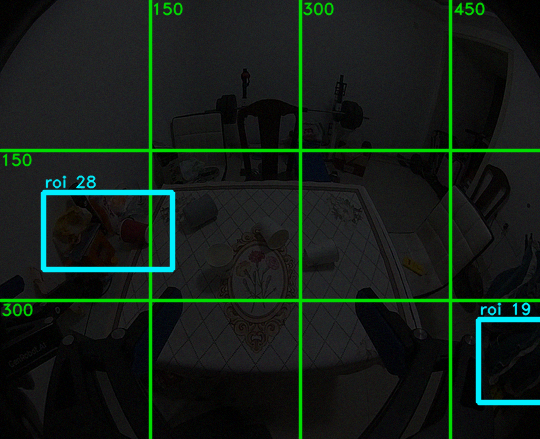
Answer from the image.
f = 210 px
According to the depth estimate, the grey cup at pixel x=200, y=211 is 66.3 cm from the camera.
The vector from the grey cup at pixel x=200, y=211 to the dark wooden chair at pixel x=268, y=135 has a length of 90.2 cm.
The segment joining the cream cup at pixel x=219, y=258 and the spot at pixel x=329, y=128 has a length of 225.9 cm.
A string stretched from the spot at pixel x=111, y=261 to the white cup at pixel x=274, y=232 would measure 58.4 cm.
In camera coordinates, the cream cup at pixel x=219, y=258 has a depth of 53.0 cm.
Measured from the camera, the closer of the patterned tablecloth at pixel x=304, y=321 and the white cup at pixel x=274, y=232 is the patterned tablecloth.
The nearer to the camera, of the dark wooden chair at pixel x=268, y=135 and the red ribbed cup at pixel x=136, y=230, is the red ribbed cup.
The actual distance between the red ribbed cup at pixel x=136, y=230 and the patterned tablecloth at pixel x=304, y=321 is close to 59.7 cm.
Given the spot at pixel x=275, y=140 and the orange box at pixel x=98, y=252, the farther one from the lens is the spot at pixel x=275, y=140.
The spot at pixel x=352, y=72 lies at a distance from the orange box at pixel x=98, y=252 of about 271.8 cm.
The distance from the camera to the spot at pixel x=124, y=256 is 61.5 cm.
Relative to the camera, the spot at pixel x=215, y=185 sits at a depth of 86.1 cm.
